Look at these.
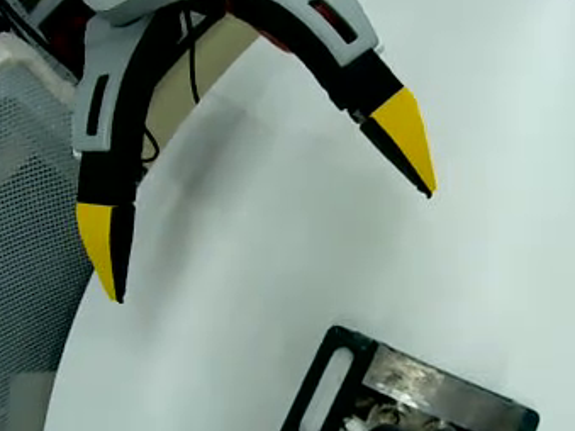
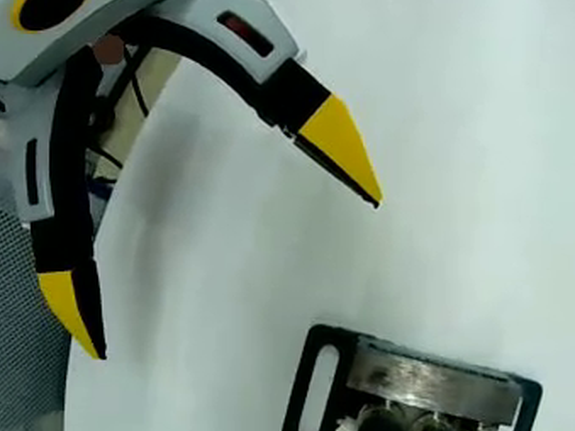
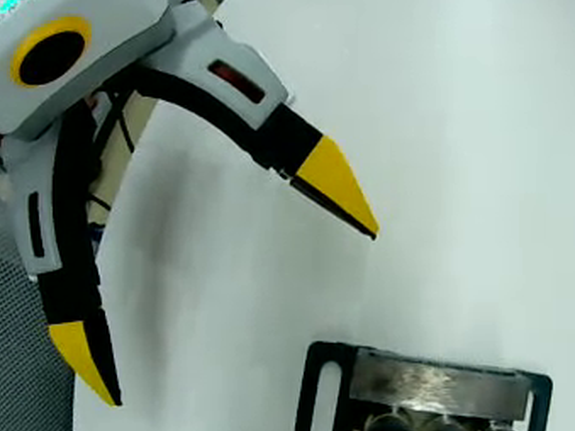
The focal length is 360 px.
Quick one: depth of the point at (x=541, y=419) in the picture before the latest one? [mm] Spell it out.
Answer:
one hundred forty millimetres
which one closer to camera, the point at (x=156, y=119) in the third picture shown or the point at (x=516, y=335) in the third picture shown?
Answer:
the point at (x=516, y=335) in the third picture shown
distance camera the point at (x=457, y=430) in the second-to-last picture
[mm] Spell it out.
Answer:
one hundred sixteen millimetres
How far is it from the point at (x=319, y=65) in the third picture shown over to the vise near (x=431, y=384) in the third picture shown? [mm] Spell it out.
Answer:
two hundred thirty-four millimetres
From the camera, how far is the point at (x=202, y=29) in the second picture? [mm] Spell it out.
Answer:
one hundred seventeen millimetres
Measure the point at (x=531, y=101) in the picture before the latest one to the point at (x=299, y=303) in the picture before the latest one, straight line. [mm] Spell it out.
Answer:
two hundred seven millimetres
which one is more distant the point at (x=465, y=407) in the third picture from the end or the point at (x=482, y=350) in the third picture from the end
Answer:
the point at (x=482, y=350) in the third picture from the end
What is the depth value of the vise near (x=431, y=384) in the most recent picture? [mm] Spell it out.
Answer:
one hundred twenty-seven millimetres
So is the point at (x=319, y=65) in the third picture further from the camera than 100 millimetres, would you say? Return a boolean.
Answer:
true
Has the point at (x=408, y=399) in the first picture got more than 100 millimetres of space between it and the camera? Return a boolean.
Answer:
true
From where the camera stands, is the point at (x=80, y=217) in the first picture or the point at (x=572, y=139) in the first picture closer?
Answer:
the point at (x=80, y=217) in the first picture
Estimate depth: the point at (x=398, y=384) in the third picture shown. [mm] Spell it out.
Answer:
one hundred thirty millimetres
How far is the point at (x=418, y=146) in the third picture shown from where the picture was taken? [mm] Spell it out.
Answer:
two hundred fifteen millimetres
